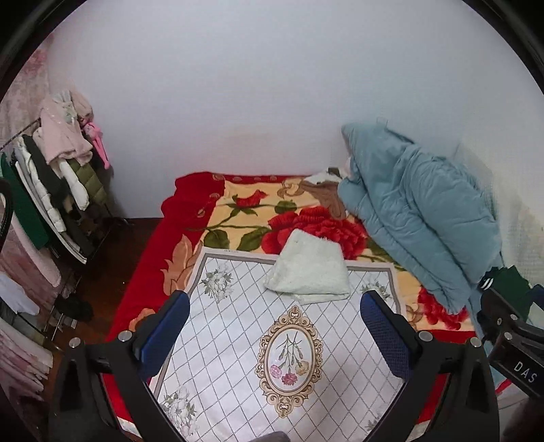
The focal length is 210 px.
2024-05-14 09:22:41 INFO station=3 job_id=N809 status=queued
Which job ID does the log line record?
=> The job ID recorded is N809.
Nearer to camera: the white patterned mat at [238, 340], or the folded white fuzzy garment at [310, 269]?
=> the white patterned mat
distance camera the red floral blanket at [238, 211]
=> 105.5 cm
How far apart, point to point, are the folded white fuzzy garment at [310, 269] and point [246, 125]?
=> 87.7 cm
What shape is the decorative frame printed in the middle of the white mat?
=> The printed frame is an oval with an ornate border.
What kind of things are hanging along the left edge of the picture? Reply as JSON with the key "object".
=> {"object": "clothes"}
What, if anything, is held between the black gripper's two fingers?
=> The gripper isn't holding anything.
